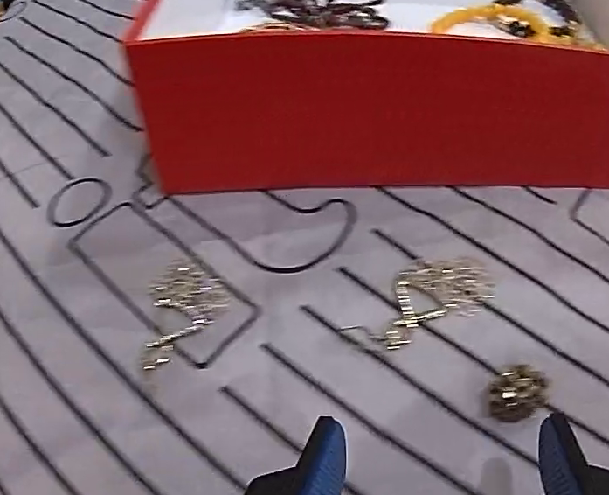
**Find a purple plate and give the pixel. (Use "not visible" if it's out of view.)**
not visible

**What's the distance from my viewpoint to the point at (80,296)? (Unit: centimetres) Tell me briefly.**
17.8cm or so.

